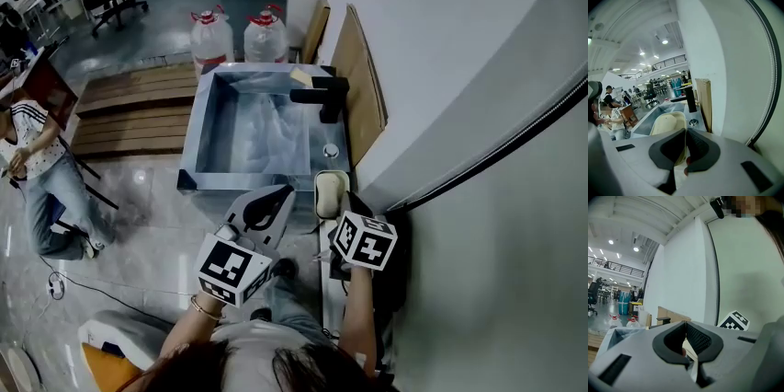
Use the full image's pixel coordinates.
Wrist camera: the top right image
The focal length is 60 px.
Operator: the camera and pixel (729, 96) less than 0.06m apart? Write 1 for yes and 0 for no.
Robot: 0
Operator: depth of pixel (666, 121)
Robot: approximately 0.134m
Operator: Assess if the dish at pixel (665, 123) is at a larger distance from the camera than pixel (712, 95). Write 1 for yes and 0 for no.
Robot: 0
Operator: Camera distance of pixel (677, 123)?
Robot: approximately 0.136m
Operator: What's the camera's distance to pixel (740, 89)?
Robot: approximately 0.089m
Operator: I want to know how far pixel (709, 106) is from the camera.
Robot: approximately 0.228m
